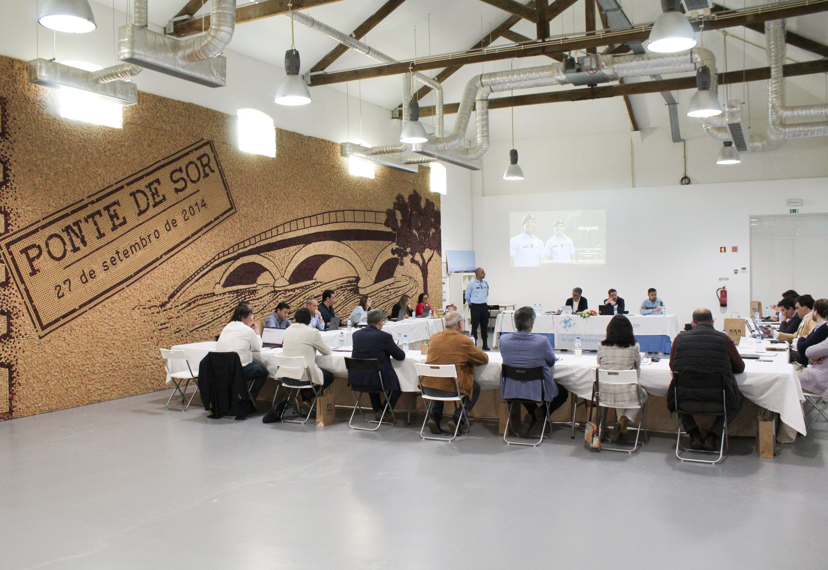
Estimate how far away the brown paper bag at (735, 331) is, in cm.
760.5
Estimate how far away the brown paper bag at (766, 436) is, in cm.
444.5
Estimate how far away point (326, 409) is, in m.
5.648
